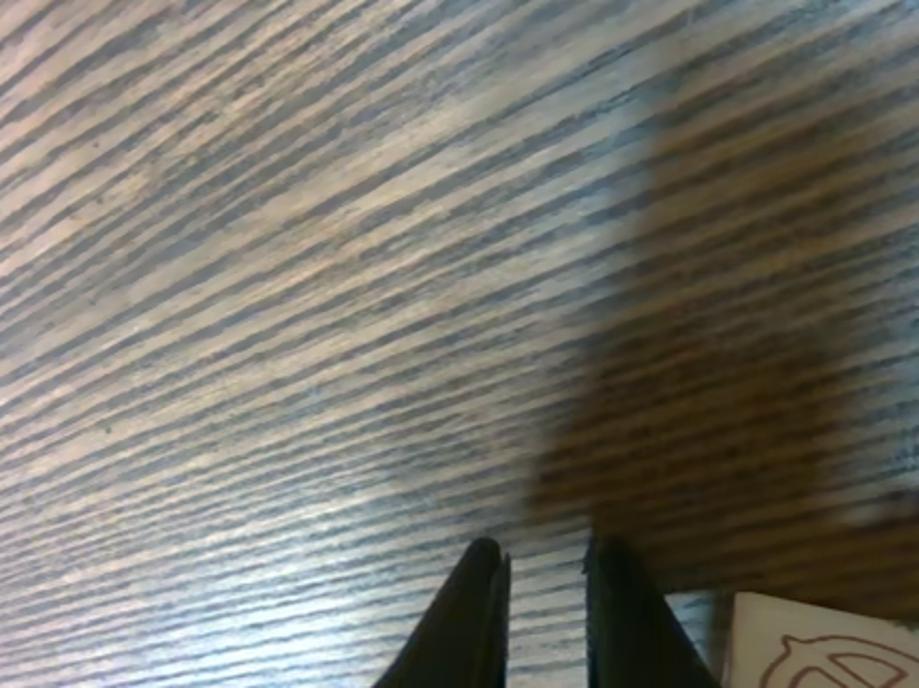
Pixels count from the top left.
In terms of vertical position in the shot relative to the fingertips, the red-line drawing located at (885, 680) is further down.
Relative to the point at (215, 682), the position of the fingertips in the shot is higher.
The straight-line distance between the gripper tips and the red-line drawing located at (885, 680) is 4.4 cm.
